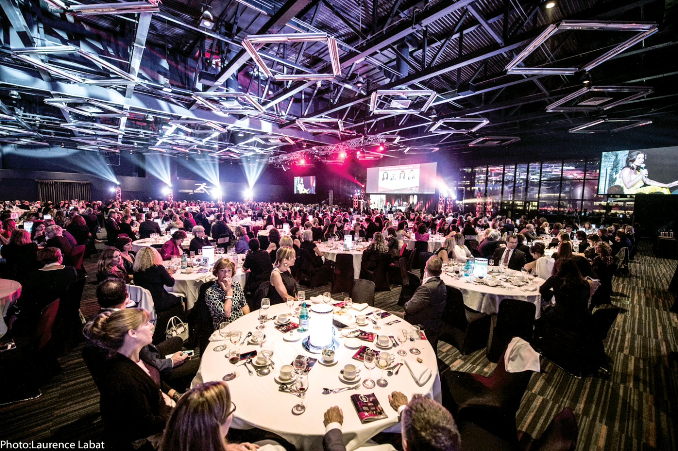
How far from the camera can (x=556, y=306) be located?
3.55m

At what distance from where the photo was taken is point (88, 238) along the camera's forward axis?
8.75 m

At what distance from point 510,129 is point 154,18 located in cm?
1128

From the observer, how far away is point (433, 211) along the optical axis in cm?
1669

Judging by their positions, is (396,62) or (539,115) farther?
(539,115)

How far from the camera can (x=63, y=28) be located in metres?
5.34

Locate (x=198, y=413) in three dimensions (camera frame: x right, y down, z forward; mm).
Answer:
(-574, 769, 1126)

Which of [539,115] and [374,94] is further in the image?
[539,115]

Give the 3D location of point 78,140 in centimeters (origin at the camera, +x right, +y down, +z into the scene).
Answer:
(-1313, -429, 1387)

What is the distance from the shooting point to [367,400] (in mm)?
1714

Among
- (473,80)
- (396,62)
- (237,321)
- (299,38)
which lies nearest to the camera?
(237,321)

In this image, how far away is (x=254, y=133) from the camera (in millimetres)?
12602

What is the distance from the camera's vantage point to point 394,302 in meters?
5.80

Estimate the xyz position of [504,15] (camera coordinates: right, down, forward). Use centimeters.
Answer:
(249, -318, 415)

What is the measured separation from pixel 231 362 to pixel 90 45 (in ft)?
24.4

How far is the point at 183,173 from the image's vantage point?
24.1m

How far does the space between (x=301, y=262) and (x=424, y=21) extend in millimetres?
5229

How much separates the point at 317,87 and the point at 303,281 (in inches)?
204

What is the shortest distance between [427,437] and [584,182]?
15416mm

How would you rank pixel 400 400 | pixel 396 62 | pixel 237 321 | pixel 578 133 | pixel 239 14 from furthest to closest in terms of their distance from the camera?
1. pixel 578 133
2. pixel 396 62
3. pixel 239 14
4. pixel 237 321
5. pixel 400 400

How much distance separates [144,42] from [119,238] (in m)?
3.34

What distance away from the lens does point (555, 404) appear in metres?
3.05

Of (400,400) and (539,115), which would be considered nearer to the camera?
(400,400)
